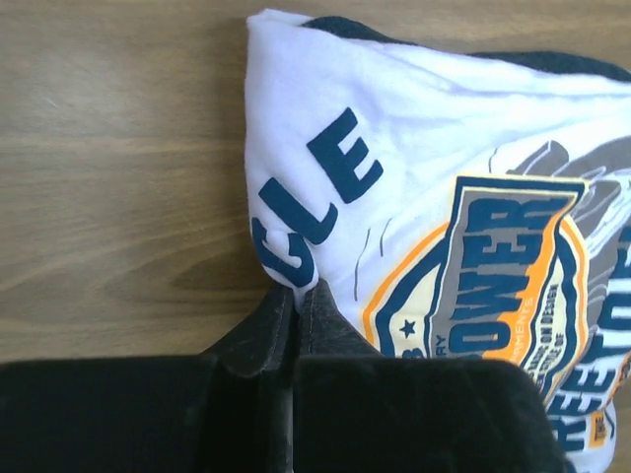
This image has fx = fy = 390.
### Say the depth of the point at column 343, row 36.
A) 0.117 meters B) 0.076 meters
A)

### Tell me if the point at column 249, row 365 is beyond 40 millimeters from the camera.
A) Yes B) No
A)

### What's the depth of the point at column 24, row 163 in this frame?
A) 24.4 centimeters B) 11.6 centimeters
B)

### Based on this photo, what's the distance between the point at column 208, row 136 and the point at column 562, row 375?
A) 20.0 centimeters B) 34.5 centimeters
A)

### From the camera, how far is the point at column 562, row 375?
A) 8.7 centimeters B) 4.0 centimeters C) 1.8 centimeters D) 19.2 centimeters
D)

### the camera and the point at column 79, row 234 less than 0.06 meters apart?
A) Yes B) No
B)

